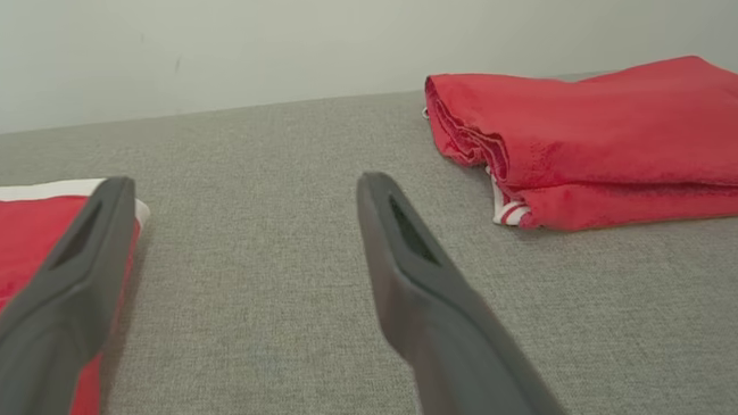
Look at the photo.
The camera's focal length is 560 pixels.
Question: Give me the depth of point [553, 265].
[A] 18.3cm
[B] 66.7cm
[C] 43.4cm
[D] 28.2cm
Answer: D

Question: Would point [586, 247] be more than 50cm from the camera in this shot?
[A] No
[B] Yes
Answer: A

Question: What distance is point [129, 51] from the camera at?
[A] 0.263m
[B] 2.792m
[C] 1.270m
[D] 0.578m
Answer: D

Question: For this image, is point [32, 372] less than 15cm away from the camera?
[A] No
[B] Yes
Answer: B

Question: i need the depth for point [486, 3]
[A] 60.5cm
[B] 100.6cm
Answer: A

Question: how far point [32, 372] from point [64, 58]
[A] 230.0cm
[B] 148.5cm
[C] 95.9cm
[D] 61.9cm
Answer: D

